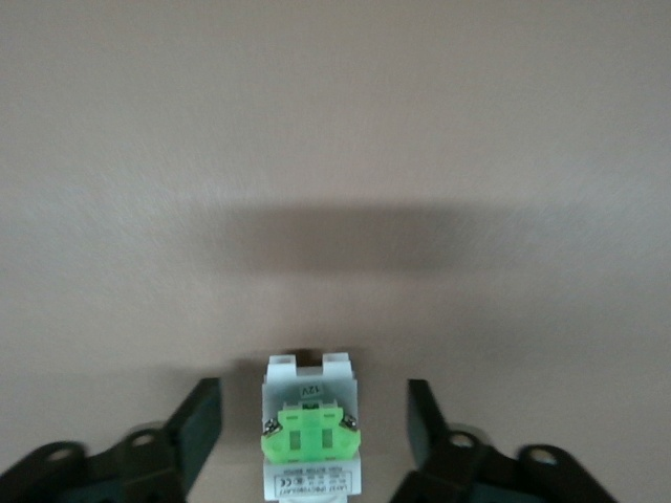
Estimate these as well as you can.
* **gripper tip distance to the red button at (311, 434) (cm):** 1.3
